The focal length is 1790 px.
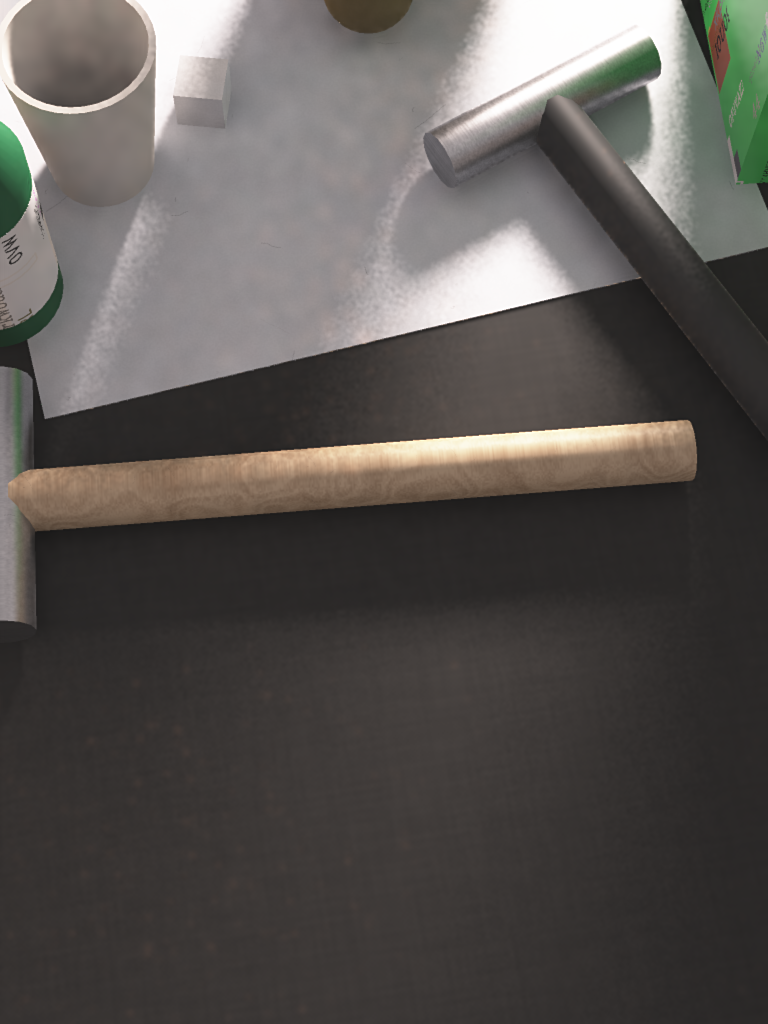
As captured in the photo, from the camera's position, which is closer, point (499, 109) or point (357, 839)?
point (357, 839)

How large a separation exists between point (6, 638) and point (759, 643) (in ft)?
0.985

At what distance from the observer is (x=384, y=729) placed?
0.700 meters

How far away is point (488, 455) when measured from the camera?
2.356 ft

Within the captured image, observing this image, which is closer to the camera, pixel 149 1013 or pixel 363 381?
pixel 149 1013

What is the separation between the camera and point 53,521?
28.10 inches

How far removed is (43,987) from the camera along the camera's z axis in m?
0.661

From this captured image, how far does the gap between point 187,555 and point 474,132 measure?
22.3 centimetres

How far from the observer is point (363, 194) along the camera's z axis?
793mm

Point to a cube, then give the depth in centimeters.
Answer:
(202, 91), 78.7 centimeters

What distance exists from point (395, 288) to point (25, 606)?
0.212 meters

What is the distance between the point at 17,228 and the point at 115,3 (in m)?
0.111

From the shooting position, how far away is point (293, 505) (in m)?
0.719

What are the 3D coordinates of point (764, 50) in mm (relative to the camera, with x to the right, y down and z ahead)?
(156, -190, 734)

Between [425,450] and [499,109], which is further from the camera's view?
[499,109]

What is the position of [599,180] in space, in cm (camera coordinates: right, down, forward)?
(9.3, -14.3, 76.9)

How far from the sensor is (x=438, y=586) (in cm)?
72.4

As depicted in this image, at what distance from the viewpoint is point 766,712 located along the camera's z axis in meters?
0.705
